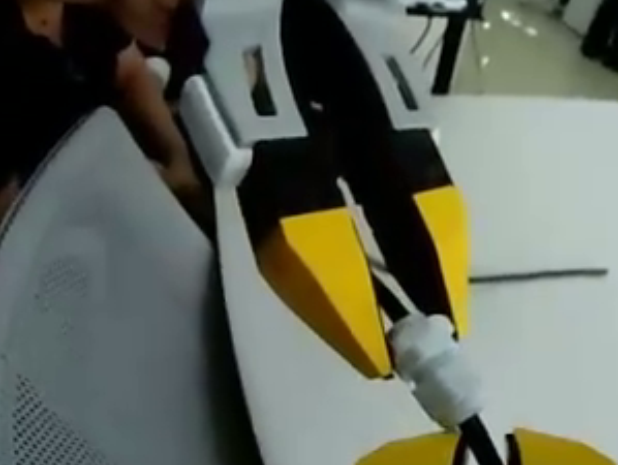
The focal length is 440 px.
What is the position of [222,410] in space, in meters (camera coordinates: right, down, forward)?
(-0.074, 0.130, 0.310)

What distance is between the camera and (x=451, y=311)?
0.12 m

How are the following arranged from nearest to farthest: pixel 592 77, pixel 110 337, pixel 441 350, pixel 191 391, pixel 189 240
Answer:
1. pixel 441 350
2. pixel 110 337
3. pixel 191 391
4. pixel 189 240
5. pixel 592 77

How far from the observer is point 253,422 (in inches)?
11.50

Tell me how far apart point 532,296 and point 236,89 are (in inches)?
13.51

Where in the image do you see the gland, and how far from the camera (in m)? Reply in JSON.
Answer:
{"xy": [430, 356], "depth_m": 0.110}

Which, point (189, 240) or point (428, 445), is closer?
point (428, 445)

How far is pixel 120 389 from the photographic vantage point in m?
0.24

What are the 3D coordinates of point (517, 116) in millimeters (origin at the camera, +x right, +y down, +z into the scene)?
(309, -179, 591)

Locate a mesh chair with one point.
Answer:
(79, 408)

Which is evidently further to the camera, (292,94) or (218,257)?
(218,257)

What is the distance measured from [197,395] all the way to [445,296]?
243mm

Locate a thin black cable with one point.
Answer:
(490, 463)

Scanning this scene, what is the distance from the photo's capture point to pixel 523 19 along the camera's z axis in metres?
3.35

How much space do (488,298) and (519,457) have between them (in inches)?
11.99

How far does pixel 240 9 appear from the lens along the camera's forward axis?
125mm

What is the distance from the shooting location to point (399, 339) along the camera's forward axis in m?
0.12

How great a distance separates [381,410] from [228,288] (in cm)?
16.2

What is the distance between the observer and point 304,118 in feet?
0.41

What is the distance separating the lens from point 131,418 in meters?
0.24
